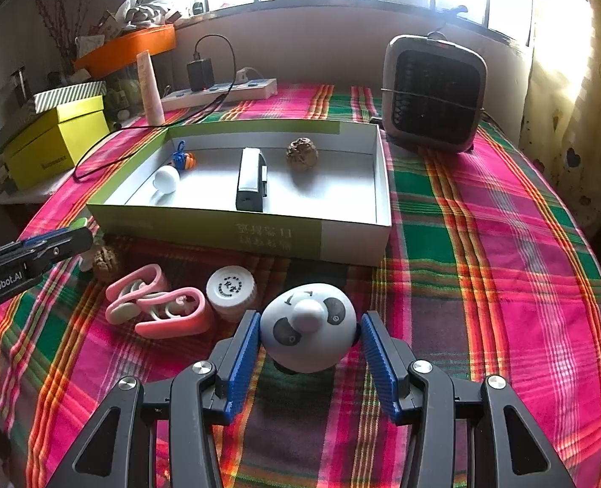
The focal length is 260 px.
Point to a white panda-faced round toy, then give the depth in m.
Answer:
[309,325], 0.104 m

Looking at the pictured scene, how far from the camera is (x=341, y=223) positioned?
13.6 centimetres

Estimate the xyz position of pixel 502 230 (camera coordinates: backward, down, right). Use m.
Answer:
(-0.174, -0.013, 0.172)

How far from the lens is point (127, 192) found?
21.8 centimetres

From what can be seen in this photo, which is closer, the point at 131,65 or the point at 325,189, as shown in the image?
the point at 325,189

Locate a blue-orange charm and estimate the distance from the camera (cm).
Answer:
(184, 158), 24.3 cm

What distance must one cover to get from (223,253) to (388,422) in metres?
0.141

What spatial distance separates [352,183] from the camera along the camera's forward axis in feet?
0.710

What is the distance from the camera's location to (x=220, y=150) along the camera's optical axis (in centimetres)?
27.2

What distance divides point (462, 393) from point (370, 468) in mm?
60

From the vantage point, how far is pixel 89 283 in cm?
15.8

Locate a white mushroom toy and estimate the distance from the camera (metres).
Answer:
(165, 177), 0.208 metres

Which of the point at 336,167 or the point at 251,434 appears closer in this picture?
the point at 251,434

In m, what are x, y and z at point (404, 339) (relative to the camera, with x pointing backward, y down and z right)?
(-0.125, 0.051, 0.056)

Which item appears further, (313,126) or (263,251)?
(313,126)

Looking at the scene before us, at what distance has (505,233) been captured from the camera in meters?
0.172

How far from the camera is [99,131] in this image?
0.392 meters

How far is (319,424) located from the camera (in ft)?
0.324

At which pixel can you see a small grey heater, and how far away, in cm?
[434, 95], 21.8 cm

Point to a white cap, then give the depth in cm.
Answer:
(231,287), 13.2 cm

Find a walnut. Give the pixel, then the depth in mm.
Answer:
[107, 260], 146 mm

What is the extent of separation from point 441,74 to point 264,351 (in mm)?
293
